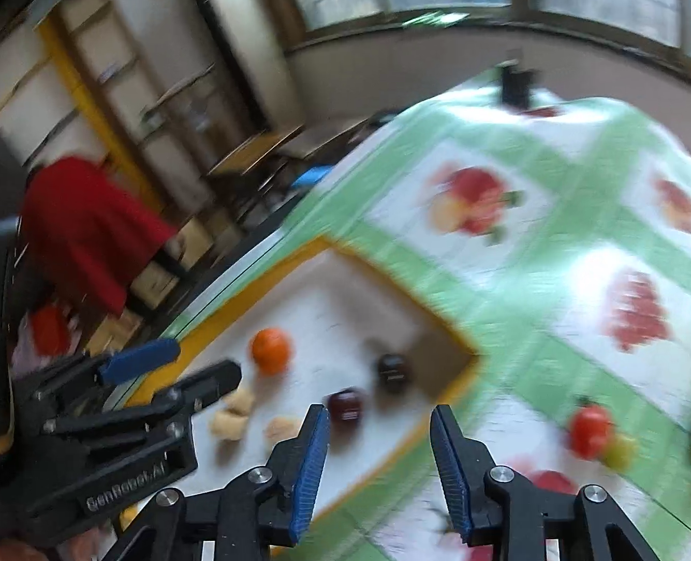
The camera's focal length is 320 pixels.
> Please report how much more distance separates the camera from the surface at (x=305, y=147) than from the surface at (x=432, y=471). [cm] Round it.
109
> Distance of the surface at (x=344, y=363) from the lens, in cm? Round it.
24
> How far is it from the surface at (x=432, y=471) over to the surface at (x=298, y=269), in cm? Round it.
21
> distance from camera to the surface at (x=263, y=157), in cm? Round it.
132
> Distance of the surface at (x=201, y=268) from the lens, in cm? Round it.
174
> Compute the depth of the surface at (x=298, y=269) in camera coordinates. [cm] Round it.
30
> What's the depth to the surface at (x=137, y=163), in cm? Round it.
148
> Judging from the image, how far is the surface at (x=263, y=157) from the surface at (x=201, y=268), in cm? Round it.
79
